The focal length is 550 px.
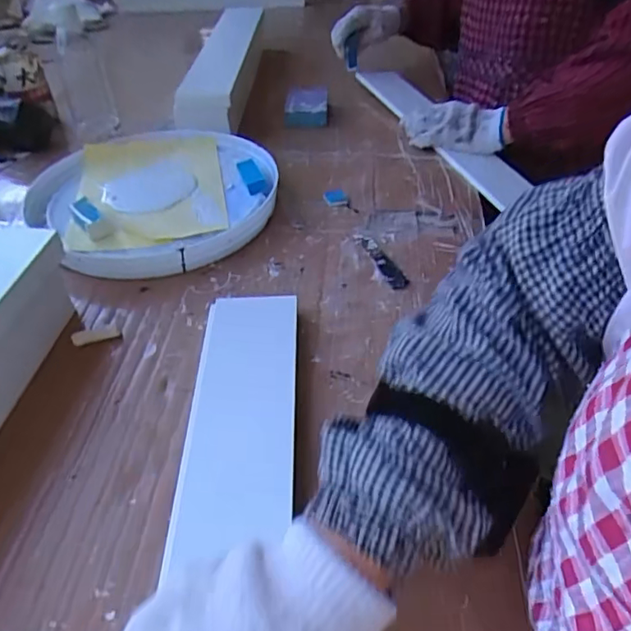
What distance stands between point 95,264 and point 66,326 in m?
0.080

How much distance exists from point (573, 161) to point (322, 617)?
758mm

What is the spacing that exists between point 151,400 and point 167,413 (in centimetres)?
2.6

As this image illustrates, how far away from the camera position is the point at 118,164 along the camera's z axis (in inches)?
31.39

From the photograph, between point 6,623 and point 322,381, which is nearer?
point 6,623

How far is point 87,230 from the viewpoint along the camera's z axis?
638mm

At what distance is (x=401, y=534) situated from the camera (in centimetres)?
29.0

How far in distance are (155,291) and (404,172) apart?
406mm

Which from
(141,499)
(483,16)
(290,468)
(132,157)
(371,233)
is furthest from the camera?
(483,16)

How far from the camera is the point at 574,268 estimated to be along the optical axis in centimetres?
28.7

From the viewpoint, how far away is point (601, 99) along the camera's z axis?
0.724 metres

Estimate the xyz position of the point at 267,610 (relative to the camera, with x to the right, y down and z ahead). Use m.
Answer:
(-0.023, 0.144, 0.265)

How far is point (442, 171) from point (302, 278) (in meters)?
0.341

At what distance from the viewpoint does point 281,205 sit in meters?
0.734

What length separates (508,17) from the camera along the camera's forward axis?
86.2 centimetres

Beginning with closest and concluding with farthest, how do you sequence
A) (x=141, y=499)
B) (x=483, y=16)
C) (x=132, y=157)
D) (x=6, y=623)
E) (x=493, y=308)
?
(x=493, y=308)
(x=6, y=623)
(x=141, y=499)
(x=132, y=157)
(x=483, y=16)

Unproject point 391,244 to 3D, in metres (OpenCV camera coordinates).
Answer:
(0.090, -0.083, 0.653)

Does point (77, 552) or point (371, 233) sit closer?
point (77, 552)

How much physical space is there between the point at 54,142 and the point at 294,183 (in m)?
0.440

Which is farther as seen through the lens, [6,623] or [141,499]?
[141,499]

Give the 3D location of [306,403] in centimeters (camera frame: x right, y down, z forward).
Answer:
(-0.8, 8.2, 51.3)

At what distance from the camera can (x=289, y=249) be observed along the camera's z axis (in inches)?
25.62

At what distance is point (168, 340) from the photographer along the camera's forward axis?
54.0 cm
